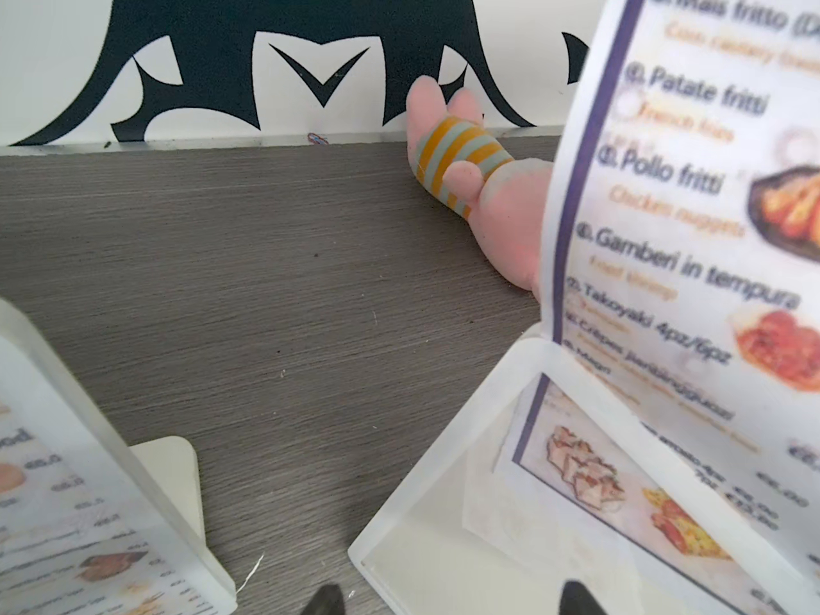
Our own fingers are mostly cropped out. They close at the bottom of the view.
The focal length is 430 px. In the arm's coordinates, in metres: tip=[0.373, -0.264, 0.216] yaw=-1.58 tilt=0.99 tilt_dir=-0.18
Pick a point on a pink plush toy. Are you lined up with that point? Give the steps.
Pink plush toy: at (476, 175)
Where the gripper would land if lowered straight down: (367, 613)
Error right in the image ≈ 0.056 m
Error up in the image ≈ 0.285 m
Image right, in the arm's axes = (cos(yaw), sin(yaw)) = (cos(-1.58), sin(-1.58)) = (-0.009, -1.000)
Image up, in the arm's axes = (-sin(yaw), cos(yaw)) = (1.000, -0.009)
Move = error right × image right + error up × image up = 0.056 × (-0.009, -1.000) + 0.285 × (1.000, -0.009) = (0.284, -0.059) m
New position = tip + move = (0.373, -0.264) + (0.284, -0.059) = (0.657, -0.323) m
Distance to move = √(0.284² + (-0.059)²) = 0.290 m
Lined up (within 0.02 m)? 0.290 ≥ 0.02, so no
